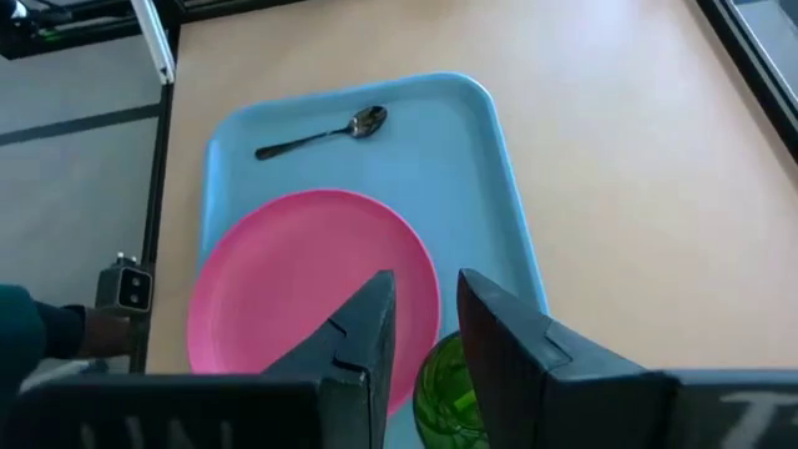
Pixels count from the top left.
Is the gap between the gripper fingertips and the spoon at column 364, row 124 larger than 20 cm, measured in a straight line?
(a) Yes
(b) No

a

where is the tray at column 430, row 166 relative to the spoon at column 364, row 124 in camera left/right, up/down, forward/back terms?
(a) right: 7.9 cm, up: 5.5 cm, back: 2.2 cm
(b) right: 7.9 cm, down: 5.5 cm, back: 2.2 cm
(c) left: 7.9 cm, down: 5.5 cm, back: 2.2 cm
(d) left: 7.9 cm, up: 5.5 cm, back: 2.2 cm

b

